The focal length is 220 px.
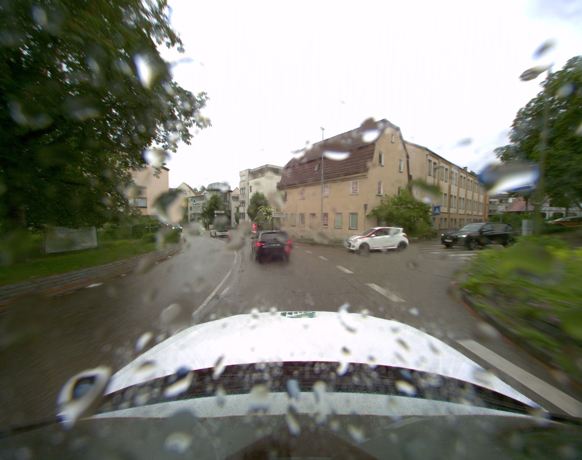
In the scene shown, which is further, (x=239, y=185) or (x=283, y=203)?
(x=239, y=185)

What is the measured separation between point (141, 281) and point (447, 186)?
38.7m

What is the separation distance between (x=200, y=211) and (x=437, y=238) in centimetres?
6528

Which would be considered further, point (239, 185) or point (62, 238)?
point (239, 185)

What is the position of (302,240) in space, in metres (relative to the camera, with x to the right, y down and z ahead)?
(0.70, 1.09, 20.57)

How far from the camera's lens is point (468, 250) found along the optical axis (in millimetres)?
6286

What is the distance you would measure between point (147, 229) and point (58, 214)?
52.2ft

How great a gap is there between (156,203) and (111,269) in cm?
2635

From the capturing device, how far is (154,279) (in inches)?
284

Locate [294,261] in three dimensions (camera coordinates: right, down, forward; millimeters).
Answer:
(-32, 1459, 9968)

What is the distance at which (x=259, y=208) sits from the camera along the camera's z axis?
38.7m

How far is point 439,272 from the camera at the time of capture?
282 inches

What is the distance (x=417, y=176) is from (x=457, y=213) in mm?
14651

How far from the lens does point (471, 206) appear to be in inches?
1673

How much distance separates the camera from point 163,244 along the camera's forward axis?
15977 millimetres

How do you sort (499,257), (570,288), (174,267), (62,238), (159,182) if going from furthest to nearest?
1. (159,182)
2. (62,238)
3. (174,267)
4. (499,257)
5. (570,288)

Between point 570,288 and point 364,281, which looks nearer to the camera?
point 570,288

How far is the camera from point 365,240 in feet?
43.1

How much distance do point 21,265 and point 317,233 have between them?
800 inches

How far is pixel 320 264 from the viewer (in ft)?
30.3

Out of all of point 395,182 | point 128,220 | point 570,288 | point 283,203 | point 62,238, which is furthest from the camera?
point 283,203

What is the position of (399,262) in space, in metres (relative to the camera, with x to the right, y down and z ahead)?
(4.45, 1.42, 9.28)

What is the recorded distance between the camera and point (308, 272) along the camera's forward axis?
7.66 m
